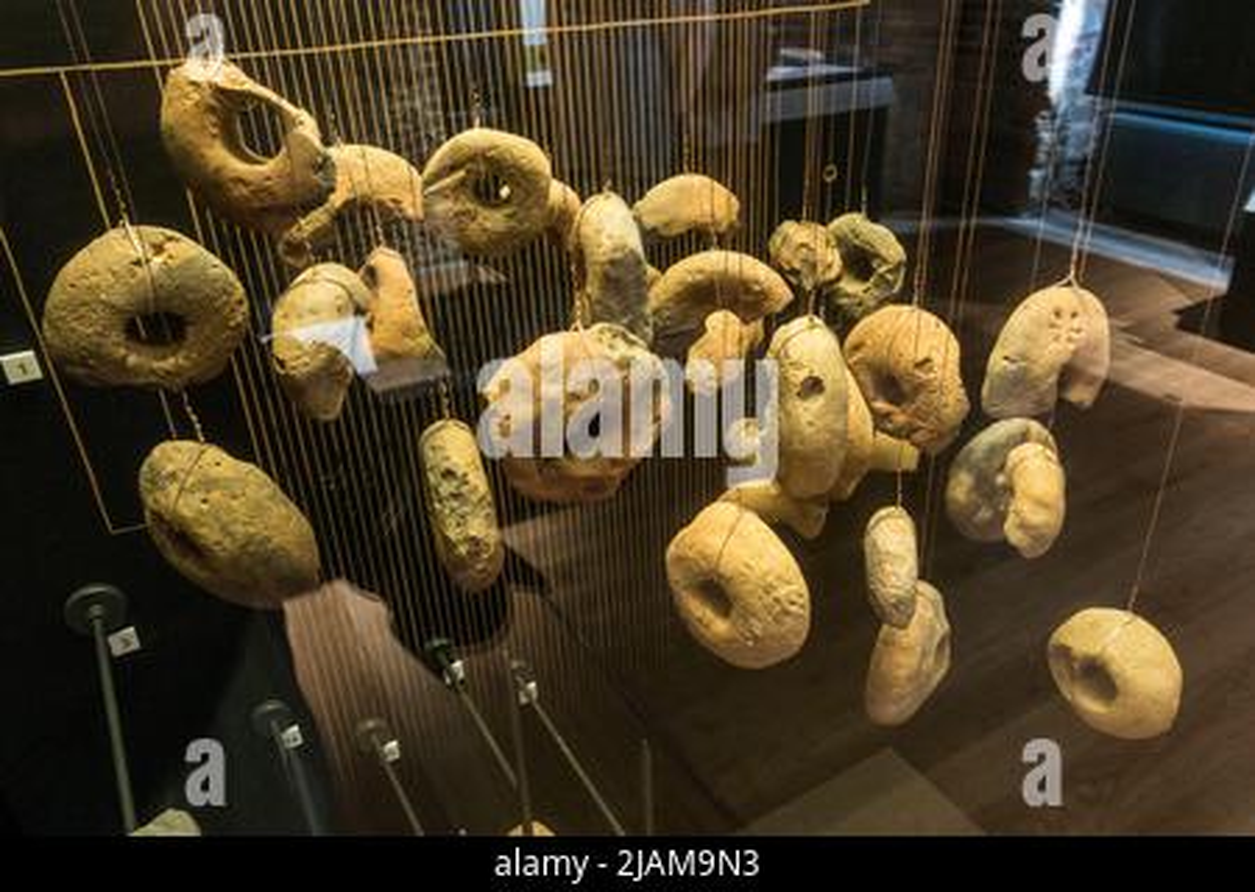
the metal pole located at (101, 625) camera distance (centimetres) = 77.0
